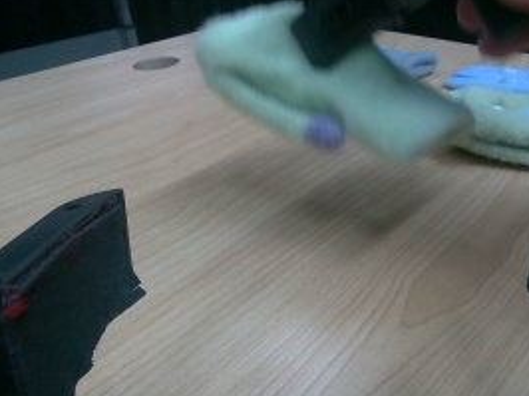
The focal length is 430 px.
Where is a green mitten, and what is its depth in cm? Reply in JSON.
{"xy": [388, 110], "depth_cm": 17.3}
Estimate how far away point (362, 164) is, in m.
0.26
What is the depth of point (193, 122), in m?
0.33
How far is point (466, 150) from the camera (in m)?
0.27
